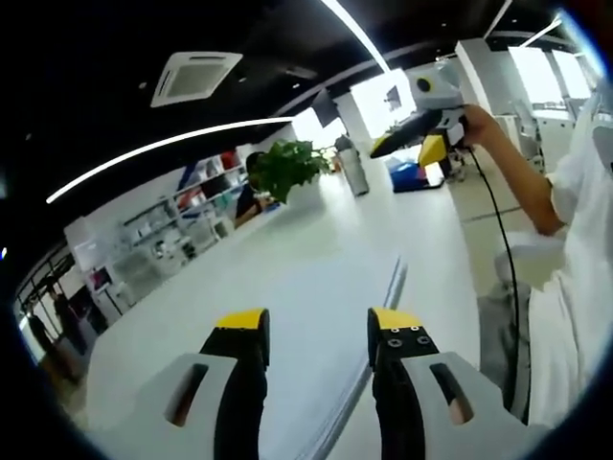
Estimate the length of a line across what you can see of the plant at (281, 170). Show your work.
Real size: about 27.6 cm
Edges: (257, 187), (314, 149)
Apparent size = sqrt((314 - 257)^2 + (187 - 149)^2) = 69 px
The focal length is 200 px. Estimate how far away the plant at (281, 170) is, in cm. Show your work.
Distance = focal length * real size / apparent size = 200 * 27.6 / 69 = 80.0 cm
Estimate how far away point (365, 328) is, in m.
0.21
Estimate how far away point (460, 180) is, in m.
2.51
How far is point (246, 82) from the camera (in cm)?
300.6
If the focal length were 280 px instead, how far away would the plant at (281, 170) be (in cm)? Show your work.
Distance = focal length * real size / apparent size = 280 * 27.6 / 69 = 112.0 cm
